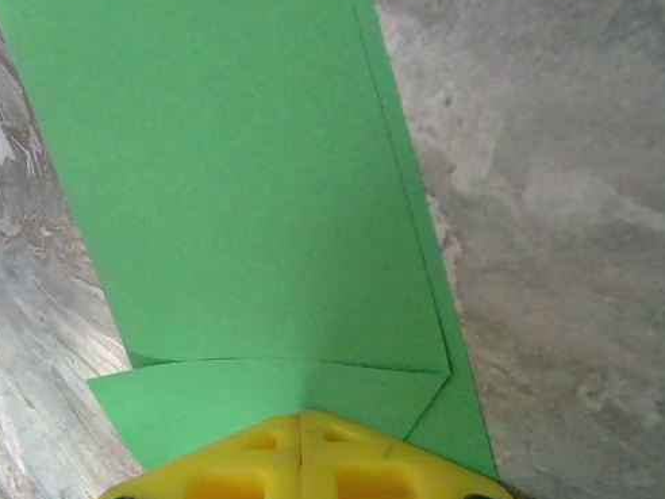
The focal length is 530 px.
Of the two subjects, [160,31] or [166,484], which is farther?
[160,31]

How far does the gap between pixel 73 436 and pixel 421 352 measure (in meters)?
0.213

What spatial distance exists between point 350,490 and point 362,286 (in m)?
0.028

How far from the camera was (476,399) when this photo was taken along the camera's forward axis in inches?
2.64

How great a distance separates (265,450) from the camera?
3.01 inches

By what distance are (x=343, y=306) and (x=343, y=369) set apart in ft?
0.037

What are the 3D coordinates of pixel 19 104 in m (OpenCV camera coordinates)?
(-0.092, -0.043, 0.148)

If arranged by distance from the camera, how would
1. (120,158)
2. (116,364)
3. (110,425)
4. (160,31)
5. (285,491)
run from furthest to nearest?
(110,425)
(116,364)
(120,158)
(160,31)
(285,491)

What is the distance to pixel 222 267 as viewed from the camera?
98 mm

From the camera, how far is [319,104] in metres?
0.069

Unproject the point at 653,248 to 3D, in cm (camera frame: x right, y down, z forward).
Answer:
(2.8, 0.0, 4.8)

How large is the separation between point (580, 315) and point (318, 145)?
0.124 feet

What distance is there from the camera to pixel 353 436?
81 millimetres

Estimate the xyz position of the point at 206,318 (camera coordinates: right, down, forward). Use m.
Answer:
(-0.026, 0.014, 0.108)

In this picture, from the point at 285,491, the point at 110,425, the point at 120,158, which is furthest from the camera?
the point at 110,425

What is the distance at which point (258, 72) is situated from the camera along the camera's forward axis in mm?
75

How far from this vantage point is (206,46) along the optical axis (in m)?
0.081

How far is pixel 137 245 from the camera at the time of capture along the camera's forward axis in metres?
0.120

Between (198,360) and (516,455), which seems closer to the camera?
(516,455)

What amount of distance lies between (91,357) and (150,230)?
83 mm

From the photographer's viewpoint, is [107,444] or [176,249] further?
[107,444]

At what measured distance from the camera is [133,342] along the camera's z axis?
140 mm

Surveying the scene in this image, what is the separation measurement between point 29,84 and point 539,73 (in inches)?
5.32
